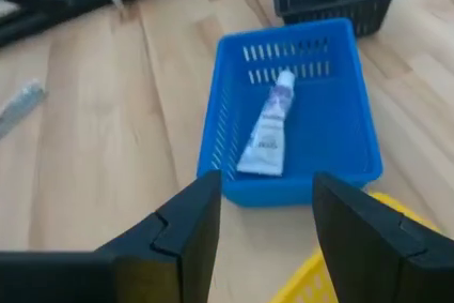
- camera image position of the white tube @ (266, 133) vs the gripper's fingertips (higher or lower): higher
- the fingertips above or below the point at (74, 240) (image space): above
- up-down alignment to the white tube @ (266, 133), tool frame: 2.0 inches down
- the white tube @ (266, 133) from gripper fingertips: 6.9 inches
